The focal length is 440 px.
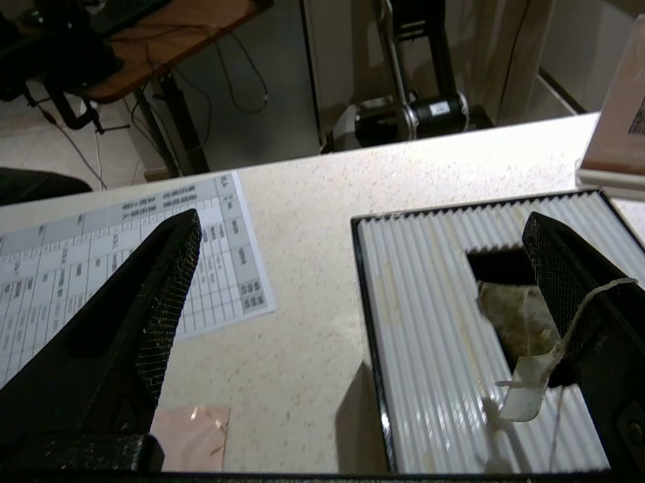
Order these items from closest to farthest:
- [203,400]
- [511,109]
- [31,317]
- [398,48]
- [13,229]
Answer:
[203,400] → [31,317] → [13,229] → [398,48] → [511,109]

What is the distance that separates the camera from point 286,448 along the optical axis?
0.978 ft

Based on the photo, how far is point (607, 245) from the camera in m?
0.200

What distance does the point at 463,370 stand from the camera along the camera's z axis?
0.548ft

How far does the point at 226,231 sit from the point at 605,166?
0.387m

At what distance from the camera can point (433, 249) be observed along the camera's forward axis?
0.209 m

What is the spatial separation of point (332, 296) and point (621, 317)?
30.9 cm

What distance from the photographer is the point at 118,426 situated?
2.93 inches

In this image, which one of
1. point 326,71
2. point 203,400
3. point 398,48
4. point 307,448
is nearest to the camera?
point 307,448

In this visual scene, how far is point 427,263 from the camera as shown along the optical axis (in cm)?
20.4

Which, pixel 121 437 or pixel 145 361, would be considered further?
pixel 145 361

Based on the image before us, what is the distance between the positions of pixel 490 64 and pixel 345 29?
55.4 centimetres

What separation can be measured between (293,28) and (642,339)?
1.741 meters

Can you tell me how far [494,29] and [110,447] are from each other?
1.781 meters

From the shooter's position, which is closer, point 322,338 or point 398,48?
point 322,338

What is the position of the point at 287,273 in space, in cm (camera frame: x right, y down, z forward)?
(-3.2, 3.0, 40.6)

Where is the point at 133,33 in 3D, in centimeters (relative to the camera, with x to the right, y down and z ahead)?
(-43.2, -47.7, 100.9)

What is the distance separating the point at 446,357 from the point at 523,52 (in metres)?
1.511

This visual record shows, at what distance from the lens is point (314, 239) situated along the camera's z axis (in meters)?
0.430

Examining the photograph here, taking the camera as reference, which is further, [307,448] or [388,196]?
[388,196]

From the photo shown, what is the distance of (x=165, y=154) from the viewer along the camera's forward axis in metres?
1.806

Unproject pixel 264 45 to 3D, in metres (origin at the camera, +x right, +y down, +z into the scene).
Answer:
(-0.216, -0.733, 1.645)

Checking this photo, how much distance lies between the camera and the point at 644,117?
387 millimetres
